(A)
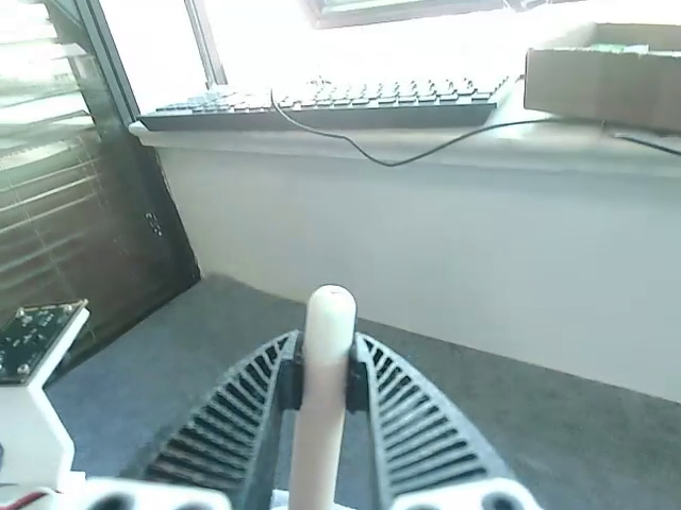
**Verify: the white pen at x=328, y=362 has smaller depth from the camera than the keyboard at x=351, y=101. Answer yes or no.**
yes

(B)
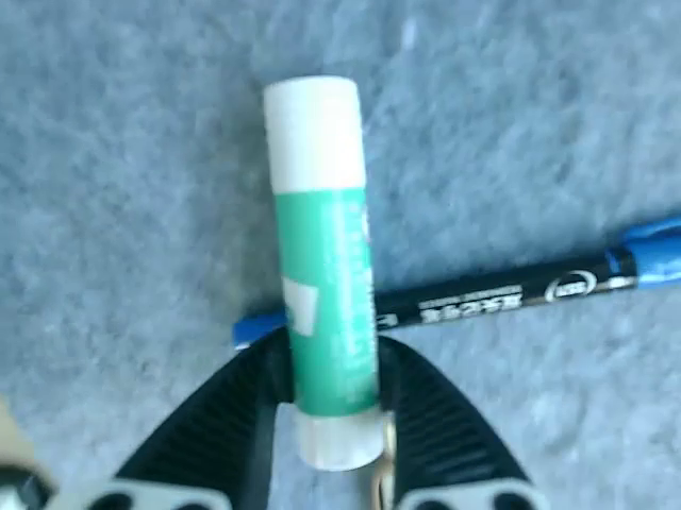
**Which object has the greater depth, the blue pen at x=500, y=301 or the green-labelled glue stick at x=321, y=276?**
the blue pen

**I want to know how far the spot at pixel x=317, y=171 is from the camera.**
3.7 inches

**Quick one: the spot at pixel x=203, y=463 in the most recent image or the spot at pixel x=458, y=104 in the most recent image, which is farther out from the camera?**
the spot at pixel x=458, y=104 in the most recent image

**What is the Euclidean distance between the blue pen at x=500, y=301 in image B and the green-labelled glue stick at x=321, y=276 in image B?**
1.9 inches

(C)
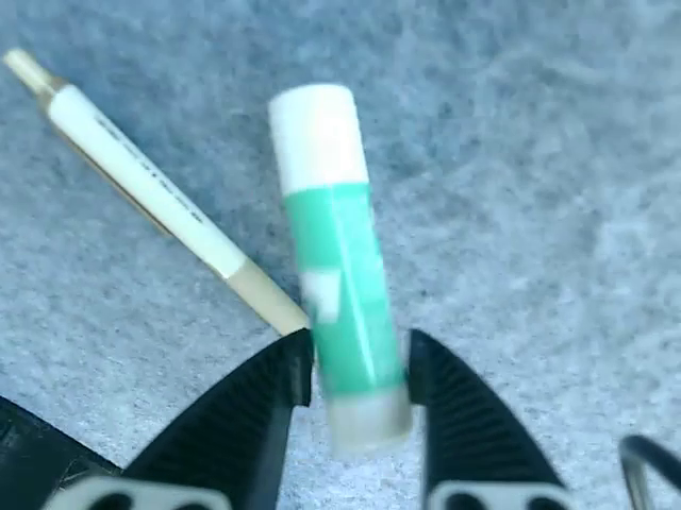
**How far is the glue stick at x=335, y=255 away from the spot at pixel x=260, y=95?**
1.9 inches

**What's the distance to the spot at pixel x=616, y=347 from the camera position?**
6.5 inches

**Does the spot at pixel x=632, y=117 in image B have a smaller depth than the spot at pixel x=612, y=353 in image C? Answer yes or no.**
yes

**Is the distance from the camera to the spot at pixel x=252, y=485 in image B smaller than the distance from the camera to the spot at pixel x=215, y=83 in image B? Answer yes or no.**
yes

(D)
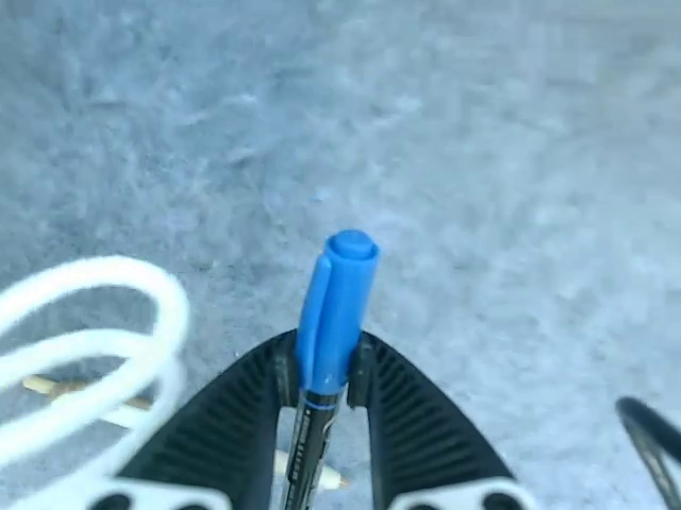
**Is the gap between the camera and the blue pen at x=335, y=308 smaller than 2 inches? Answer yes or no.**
no

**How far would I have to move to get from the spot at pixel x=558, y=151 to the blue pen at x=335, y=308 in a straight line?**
3.8 inches

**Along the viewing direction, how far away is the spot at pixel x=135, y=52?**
5.8 inches

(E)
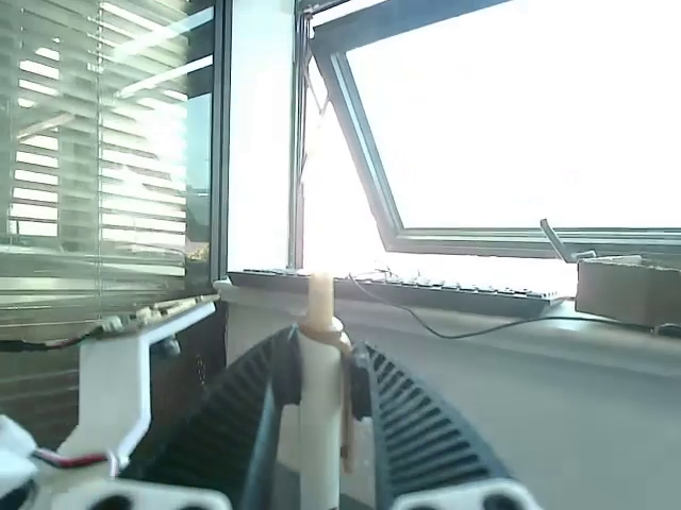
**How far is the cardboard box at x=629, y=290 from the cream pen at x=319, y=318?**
14.7 inches

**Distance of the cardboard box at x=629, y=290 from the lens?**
16.1 inches

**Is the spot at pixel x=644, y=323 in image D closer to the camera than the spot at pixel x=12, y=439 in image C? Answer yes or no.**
yes

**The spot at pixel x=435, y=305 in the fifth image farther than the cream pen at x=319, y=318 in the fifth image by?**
14.9 inches

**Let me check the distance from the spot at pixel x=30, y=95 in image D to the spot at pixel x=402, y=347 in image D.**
6.2 inches

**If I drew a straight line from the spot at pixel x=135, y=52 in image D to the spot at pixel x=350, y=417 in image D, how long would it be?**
6.3 inches

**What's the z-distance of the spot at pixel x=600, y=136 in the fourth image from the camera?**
6.1 inches

